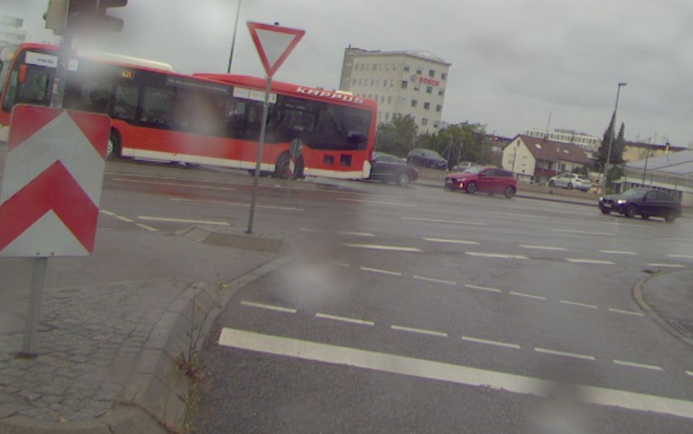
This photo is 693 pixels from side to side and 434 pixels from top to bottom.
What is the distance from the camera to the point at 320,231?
14787 mm

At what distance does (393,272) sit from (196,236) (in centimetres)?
275

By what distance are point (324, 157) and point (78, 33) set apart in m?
19.4

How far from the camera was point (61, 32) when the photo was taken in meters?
8.71

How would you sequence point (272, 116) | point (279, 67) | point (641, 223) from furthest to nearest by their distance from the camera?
1. point (641, 223)
2. point (272, 116)
3. point (279, 67)

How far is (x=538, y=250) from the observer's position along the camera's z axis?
17.6 meters

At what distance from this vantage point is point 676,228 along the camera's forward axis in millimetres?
32753

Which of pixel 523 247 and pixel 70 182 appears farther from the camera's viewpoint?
pixel 523 247

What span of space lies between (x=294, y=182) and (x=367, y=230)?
8.93 meters

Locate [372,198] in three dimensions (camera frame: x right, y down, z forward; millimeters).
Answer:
(875, -597, 25464)

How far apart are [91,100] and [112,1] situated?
15.7 meters

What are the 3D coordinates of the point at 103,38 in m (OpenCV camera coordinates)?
(-2.59, -1.86, 8.87)

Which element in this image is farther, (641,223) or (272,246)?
(641,223)

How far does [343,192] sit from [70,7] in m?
17.9

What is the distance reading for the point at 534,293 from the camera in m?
11.1

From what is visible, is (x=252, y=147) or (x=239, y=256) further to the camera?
(x=252, y=147)

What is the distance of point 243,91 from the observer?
84.6ft

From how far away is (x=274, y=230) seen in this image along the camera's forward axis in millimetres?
14047

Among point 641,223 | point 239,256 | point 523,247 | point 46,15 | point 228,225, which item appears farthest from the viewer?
point 641,223

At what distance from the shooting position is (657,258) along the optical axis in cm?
2002

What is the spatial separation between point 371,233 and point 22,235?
24.6ft

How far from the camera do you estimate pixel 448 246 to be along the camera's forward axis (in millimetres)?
15673

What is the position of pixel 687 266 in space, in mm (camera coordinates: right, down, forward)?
(8745, 1254, 19495)
